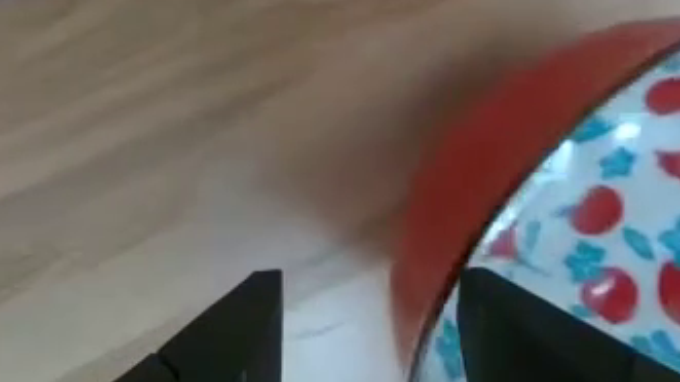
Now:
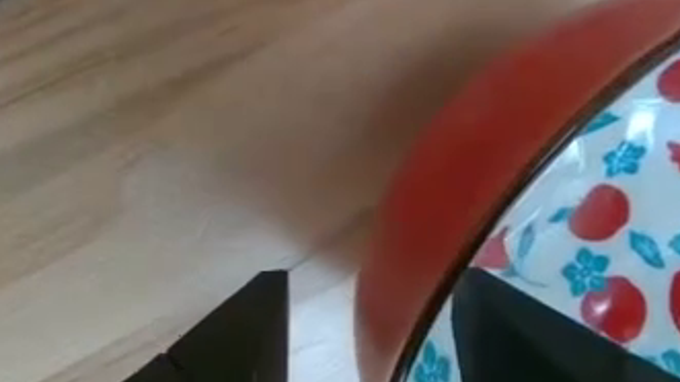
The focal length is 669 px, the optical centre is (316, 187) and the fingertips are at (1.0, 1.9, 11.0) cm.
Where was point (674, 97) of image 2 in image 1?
[659, 111]
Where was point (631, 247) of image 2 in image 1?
[625, 241]
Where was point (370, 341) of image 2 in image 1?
[401, 314]
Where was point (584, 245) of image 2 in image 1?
[583, 238]
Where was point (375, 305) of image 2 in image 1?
[405, 282]
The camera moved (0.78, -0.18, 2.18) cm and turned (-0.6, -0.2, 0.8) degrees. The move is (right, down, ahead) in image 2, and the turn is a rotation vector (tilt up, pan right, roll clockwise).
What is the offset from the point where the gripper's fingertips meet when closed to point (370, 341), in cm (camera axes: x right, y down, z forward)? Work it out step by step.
Match in image 1: (401, 314)
Lens distortion: small
Corrected for the turn = (401, 314) rotated by (0.6, 0.2, -0.8) degrees = (405, 306)
Shift in x = 405 - 370 = 35 px
Pixels from centre = 405 - 316 = 89 px
Depth = (focal length · move right - pixels from centre · move ahead) / shift = (669 · 0.78 - 89 · 2.18) / 35 = (521.82 - 194.02) / 35 = 327.8 / 35 = 9.4 cm
Right of the camera = (x - centre x) · depth / focal length = (370 - 316) · 9.4 / 669 = 0.8 cm
Down from the camera = (y - centre y) · depth / focal length = (341 - 187) · 9.4 / 669 = 2.2 cm
From the fingertips = (right, down, depth) - fingertips = (0.8, 2.2, 9.4) - (1.0, 1.9, 11.0) = (-0.2, 0.3, -1.6) cm
Would closing now pinch that exact spot? yes
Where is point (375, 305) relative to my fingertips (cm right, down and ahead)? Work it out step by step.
Match in image 1: (405, 282)
Lens distortion: small
Corrected for the turn = (405, 282) rotated by (0.6, 0.2, -0.8) degrees = (409, 274)
Shift in x = 409 - 375 = 34 px
Pixels from centre = 409 - 316 = 93 px
Depth = (focal length · move right - pixels from centre · move ahead) / shift = (669 · 0.78 - 93 · 2.18) / 34 = (521.82 - 202.74) / 34 = 319.08 / 34 = 9.4 cm
Right of the camera = (x - centre x) · depth / focal length = (375 - 316) · 9.4 / 669 = 0.8 cm
Down from the camera = (y - centre y) · depth / focal length = (305 - 187) · 9.4 / 669 = 1.7 cm
From the fingertips = (right, down, depth) - fingertips = (0.8, 1.7, 9.4) - (1.0, 1.9, 11.0) = (-0.2, -0.2, -1.6) cm
Would closing now pinch that exact spot? yes
